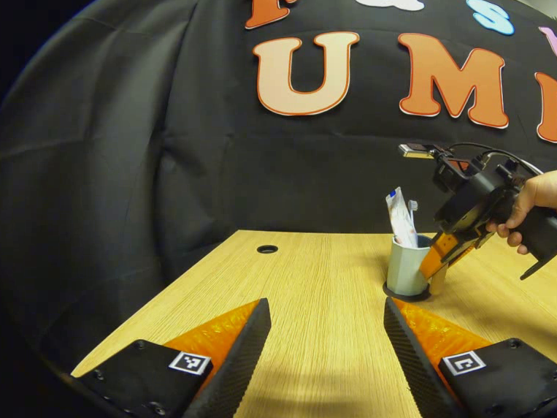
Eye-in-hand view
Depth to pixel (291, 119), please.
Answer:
624 mm.
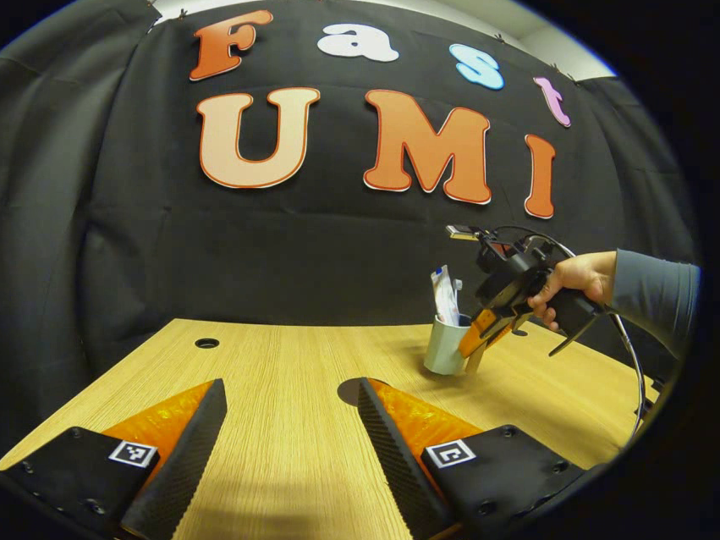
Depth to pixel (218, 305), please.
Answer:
629 mm.
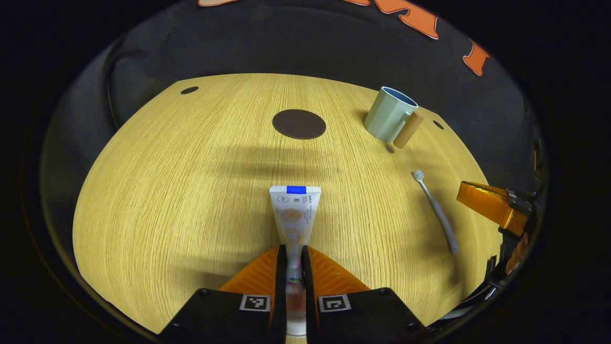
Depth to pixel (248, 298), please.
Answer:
56 mm.
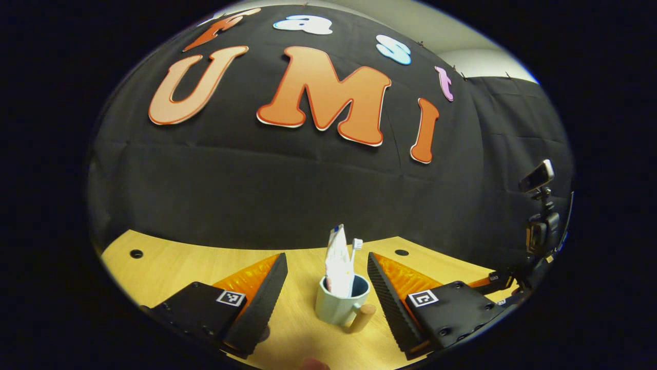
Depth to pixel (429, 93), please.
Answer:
566 mm.
